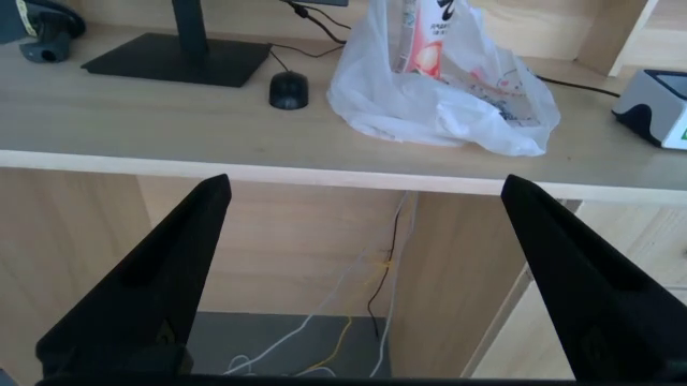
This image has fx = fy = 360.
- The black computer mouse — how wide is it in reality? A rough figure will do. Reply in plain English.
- Probably around 0.05 meters.
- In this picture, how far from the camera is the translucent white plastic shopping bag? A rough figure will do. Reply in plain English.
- Estimated at 0.34 meters.
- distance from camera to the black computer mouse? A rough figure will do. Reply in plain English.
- That's 0.46 meters.
